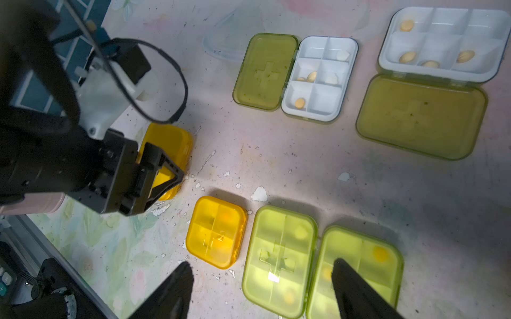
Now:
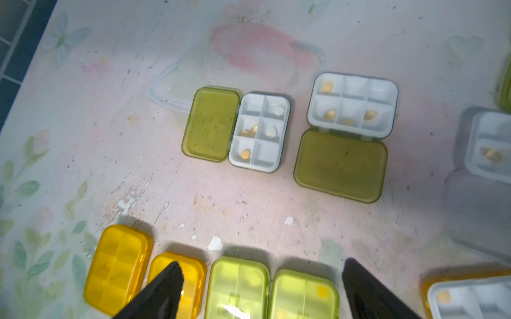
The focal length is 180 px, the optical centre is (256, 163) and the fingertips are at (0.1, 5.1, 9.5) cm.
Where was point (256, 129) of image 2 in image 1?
[314, 76]
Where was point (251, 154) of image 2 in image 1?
[306, 103]
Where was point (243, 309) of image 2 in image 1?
[287, 259]
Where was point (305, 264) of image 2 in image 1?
[360, 224]
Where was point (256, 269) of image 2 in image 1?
[304, 221]
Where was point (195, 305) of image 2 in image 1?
[236, 248]
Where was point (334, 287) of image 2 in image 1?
[397, 251]
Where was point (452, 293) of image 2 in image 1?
out of view
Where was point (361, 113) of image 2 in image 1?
[453, 53]
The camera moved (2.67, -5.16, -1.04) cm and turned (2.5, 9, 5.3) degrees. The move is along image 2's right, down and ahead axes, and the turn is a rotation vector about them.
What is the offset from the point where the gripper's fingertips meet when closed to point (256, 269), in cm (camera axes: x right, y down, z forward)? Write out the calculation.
Same point in image 1: (304, 221)
Lens distortion: small, but non-square pixels can throw off triangulation
Depth by eye ≈ 20.5 cm
Right of the camera ≈ 0.0 cm
Down from the camera ≈ 11.2 cm
From the fingertips = (right, down, depth) − fingertips = (0.0, 11.2, 20.5) − (0.1, 5.1, 9.5) = (-0.1, 6.1, 11.0) cm
Would closing now pinch that exact spot? no
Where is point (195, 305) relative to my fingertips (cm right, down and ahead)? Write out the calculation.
Same point in image 1: (236, 248)
Lens distortion: small, but non-square pixels can throw off triangulation
Depth by eye ≈ 21.5 cm
Right of the camera ≈ -7.3 cm
Down from the camera ≈ 15.8 cm
From the fingertips = (right, down, depth) − fingertips = (-7.3, 15.8, 21.5) − (0.1, 5.1, 9.5) = (-7.4, 10.7, 12.0) cm
Would closing now pinch that exact spot? no
